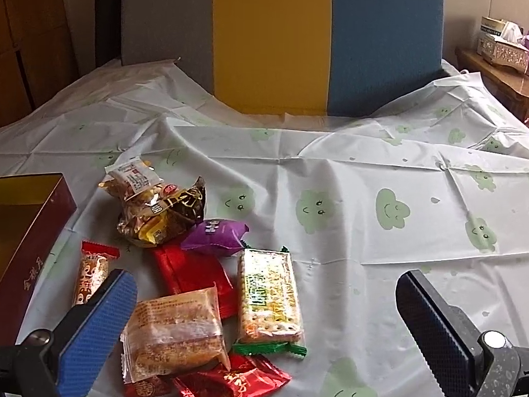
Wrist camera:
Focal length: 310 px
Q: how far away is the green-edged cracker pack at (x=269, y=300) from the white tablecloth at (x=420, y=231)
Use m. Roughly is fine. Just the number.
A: 0.20
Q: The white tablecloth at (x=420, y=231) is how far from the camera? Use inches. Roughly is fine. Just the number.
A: 13
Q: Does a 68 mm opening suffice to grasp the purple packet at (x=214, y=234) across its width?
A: yes
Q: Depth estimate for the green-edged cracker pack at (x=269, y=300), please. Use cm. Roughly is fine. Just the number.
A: 25
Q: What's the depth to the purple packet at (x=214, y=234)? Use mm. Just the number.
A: 279
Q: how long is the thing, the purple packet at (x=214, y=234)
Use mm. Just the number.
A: 52
